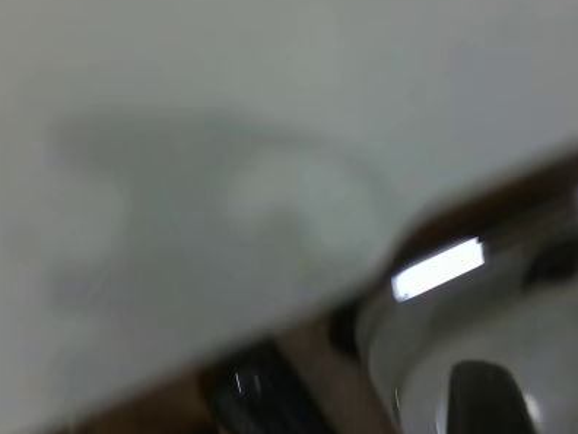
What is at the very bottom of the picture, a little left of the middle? A dark, glossy, blurred object
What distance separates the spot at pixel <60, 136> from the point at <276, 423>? ~0.916 m
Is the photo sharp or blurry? The photo is very blurry, with soft edges throughout.
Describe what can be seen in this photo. A large, pale grey-white surface with a faint shadow-like patch fills most of the view. Along the lower right, beyond its edge, there are some dark objects and a shiny greyish rounded shape with a bright white reflection or light. Bits of brown show between them, and most of these things are too blurred to identify.
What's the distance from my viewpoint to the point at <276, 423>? ~1.305 m
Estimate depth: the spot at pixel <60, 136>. ~0.461 m
